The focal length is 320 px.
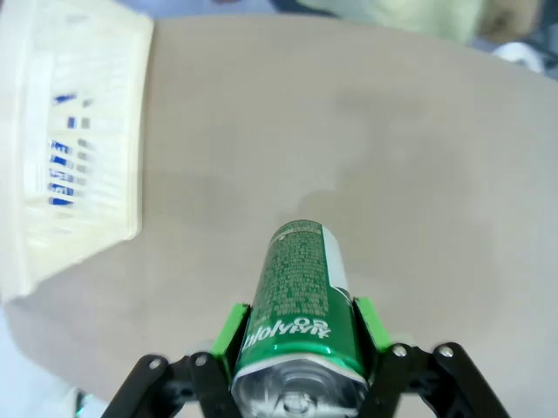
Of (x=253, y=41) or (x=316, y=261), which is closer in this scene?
(x=316, y=261)

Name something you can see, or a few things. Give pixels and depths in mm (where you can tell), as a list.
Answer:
- green can (301,296): 120 mm
- basket (78,130)

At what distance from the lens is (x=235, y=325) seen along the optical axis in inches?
4.88

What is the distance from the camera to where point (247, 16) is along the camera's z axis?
10.38 inches

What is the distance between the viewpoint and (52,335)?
47.0 centimetres

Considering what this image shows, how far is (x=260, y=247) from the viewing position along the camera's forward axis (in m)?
0.318

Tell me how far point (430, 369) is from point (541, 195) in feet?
0.893

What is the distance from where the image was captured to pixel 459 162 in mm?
253

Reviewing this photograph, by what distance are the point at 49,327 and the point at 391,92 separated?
648 millimetres

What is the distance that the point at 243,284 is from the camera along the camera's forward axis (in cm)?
33.3

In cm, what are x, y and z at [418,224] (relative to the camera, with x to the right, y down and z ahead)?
(13.7, 0.6, 27.5)

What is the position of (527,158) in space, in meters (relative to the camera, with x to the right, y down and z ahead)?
(0.250, -0.058, 0.233)

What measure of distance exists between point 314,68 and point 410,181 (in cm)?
13.4

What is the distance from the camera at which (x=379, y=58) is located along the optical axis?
0.248 m

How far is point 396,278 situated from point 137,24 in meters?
0.365

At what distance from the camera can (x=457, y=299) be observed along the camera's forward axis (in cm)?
27.9

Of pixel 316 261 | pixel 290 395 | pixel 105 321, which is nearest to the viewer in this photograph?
pixel 290 395

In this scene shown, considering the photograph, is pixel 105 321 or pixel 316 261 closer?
pixel 316 261
